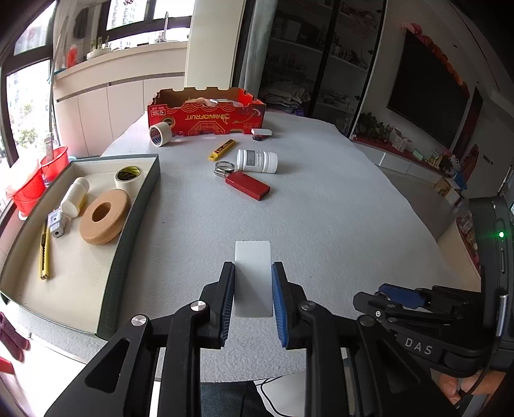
- to bring the white bottle at [256, 161] to the white rectangular block at [252, 288], closer to camera or farther from camera? Return JSON.
- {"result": "closer"}
- I need the white rectangular block at [252, 288] at the tape roll at [161, 133]. Do I move it left or right in the picture? Return JSON.
- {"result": "left"}
- Can you tell whether the red case at [241, 181] is farther from the camera or closer to it than the white rectangular block at [252, 288]? Return JSON.
- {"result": "farther"}
- Answer up or down. In the frame, which way is the white bottle at [256, 161] from the white rectangular block at [252, 288]? Return JSON.
- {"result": "up"}
- Looking at the tape roll at [161, 133], would the white rectangular block at [252, 288] have to come closer to the camera or go farther from it to end up there? Return JSON.
- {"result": "farther"}
- Getting the tape roll at [161, 133] to the red case at [241, 181] means moving it which way on screen, right or left? Return JSON.
- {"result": "right"}
- Should the white rectangular block at [252, 288] go down or up in the frame in order to reach the red case at [241, 181]? Return JSON.
- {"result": "up"}
- Compared with 0.06m, is the white bottle at [256, 161] wider? Return JSON.
- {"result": false}
